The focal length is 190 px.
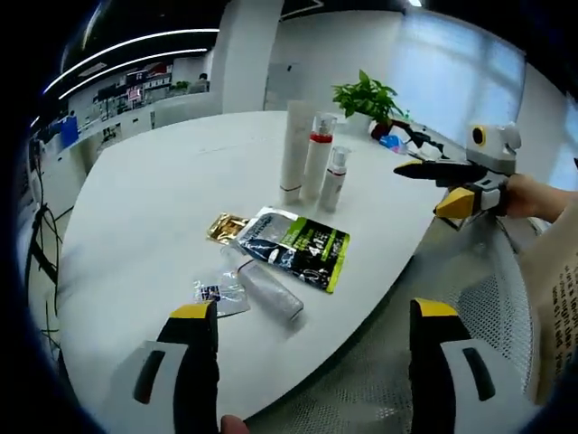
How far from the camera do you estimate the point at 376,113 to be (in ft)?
2.796

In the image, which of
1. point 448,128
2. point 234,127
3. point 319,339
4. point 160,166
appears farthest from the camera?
point 448,128

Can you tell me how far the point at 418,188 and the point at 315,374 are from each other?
0.602m

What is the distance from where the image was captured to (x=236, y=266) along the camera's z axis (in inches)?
8.37

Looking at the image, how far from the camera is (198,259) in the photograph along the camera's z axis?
23.0 centimetres

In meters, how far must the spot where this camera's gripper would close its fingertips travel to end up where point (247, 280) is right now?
0.100

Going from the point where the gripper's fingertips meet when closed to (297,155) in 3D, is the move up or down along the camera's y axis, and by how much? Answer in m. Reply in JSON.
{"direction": "up", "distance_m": 0.159}

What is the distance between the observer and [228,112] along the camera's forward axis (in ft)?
7.578

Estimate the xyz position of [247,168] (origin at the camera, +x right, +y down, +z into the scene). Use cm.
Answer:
(-14.9, -13.0, 43.9)

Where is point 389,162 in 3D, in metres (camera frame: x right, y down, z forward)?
(0.330, -0.240, 0.694)

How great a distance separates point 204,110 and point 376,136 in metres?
1.066

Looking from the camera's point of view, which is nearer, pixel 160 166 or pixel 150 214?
pixel 150 214

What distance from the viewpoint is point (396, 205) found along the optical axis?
43.2cm

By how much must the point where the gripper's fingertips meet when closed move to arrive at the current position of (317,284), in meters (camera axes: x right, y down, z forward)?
(0.015, 0.030, 0.115)

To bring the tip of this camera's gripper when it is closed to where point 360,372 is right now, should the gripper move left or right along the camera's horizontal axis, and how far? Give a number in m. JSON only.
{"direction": "right", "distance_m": 0.065}

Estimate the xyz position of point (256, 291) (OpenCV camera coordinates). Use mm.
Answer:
(-56, 75, 192)

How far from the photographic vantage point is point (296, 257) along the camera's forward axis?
264 millimetres

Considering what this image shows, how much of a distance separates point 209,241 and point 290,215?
0.469 feet

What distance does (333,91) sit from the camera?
222.0cm

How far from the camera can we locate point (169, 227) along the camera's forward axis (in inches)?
10.13

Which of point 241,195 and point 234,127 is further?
point 234,127

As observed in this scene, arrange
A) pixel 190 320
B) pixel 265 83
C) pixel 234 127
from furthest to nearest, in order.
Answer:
pixel 265 83 > pixel 234 127 > pixel 190 320

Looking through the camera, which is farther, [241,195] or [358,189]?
[358,189]

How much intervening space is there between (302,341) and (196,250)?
188 mm

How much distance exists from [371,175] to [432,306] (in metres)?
0.508

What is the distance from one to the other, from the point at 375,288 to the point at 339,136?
764 millimetres

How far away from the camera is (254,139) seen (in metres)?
0.610
